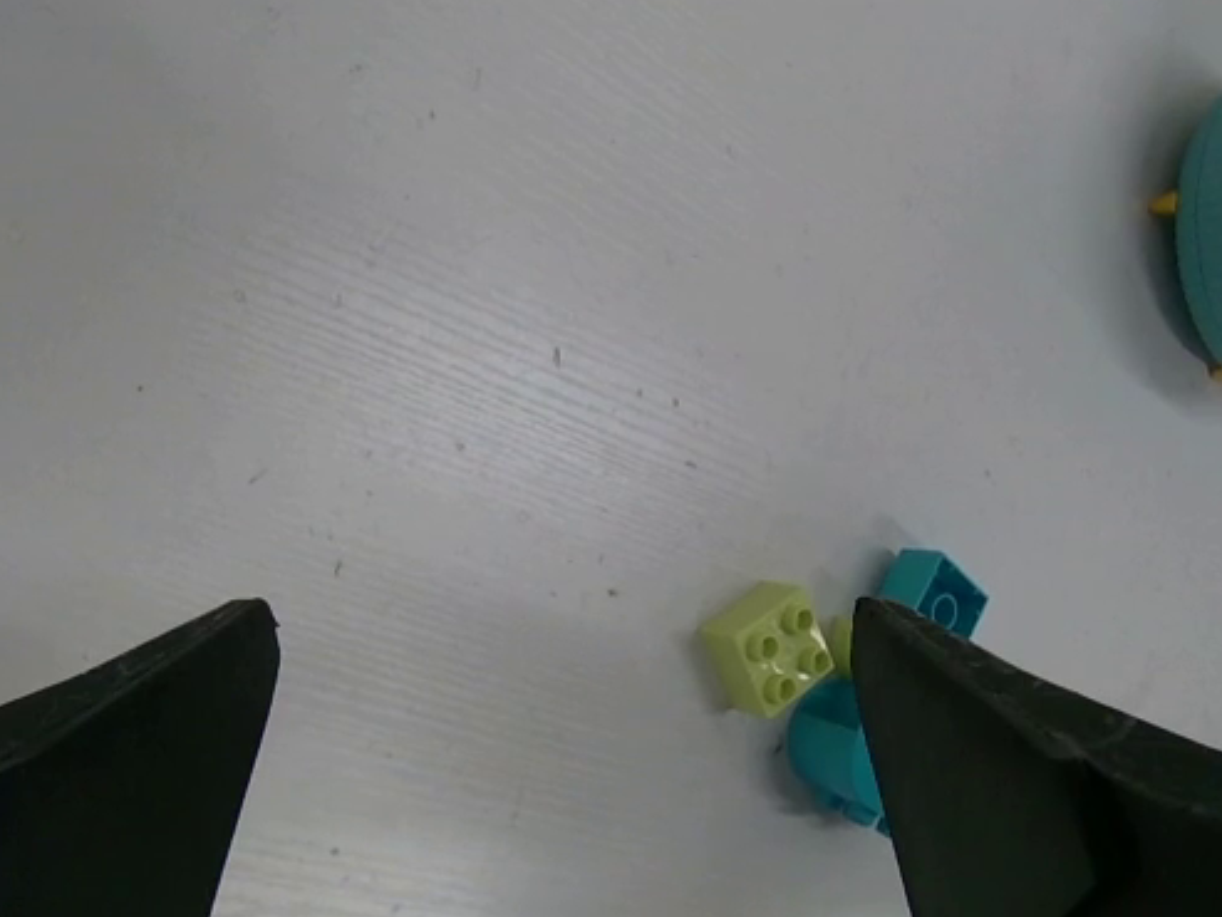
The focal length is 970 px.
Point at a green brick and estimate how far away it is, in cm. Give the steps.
Position in the image: (767, 643)
Edges: (744, 596), (793, 699)
Apparent span = √((793 - 744)² + (699 - 596)²) = 114 px
Physical span ≈ 3.6 cm
Depth = focal length · physical span / apparent span = 970 · 3.6 / 114 = 30.6 cm
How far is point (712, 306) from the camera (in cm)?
31.3
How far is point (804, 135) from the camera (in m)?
0.33
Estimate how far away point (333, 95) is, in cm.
25.1
